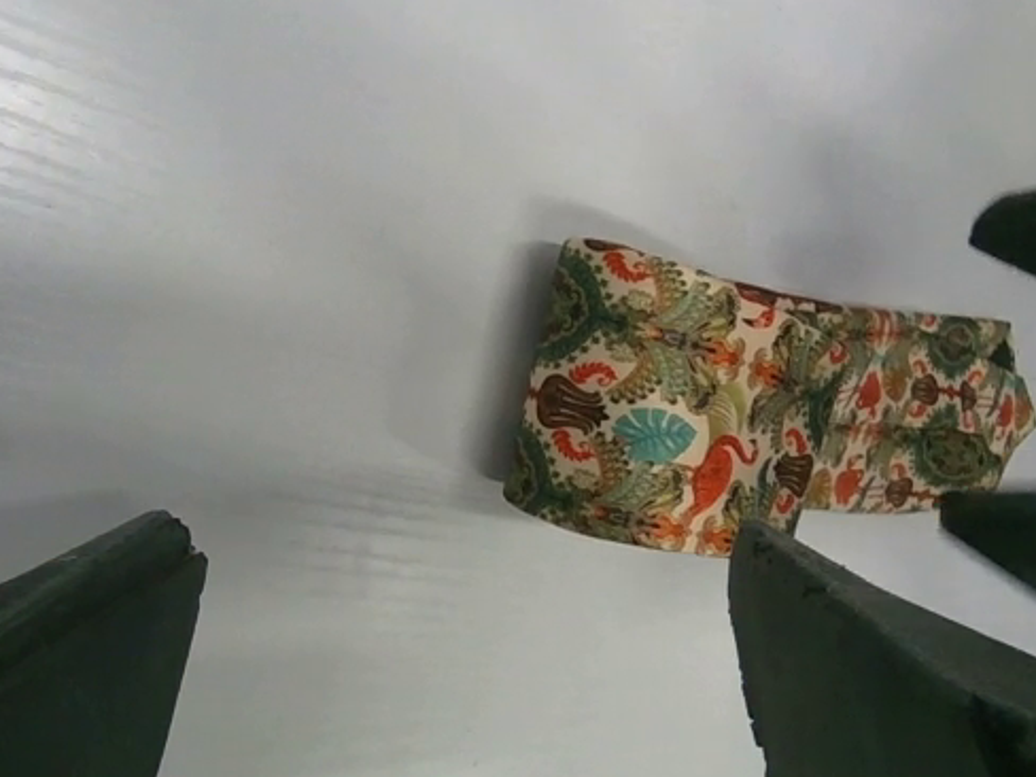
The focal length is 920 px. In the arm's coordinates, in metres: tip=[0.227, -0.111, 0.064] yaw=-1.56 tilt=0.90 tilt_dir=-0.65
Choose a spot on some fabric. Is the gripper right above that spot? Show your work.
Fabric: pixel (735, 402)
Going straight down, the gripper lands at: (300, 460)
Gap right in the picture ≈ 0.078 m
Gap up in the picture ≈ 0.011 m
Picture right, in the arm's axes = (cos(yaw), sin(yaw)) = (cos(-1.56), sin(-1.56)) = (0.011, -1.000)
Picture up, in the arm's axes = (-sin(yaw), cos(yaw)) = (1.000, 0.011)
Move = gap right × picture right + gap up × picture up = 0.078 × (0.011, -1.000) + 0.011 × (1.000, 0.011) = (0.012, -0.078) m
Goal = tip + move = (0.227, -0.111) + (0.012, -0.078) = (0.239, -0.189) m
Length of the move = √(0.012² + (-0.078)²) = 0.079 m
Lined up (within 0.02 m)? 0.079 ≥ 0.02, so no
